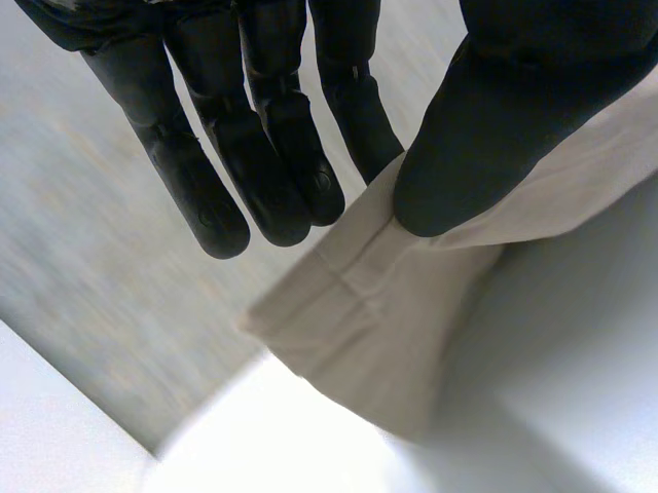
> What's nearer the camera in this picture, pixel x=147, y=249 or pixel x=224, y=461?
pixel x=224, y=461
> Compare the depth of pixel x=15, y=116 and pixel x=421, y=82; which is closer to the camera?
pixel x=15, y=116
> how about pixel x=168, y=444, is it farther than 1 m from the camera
no
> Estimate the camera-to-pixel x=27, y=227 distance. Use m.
about 0.605 m
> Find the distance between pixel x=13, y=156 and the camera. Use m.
about 0.594 m
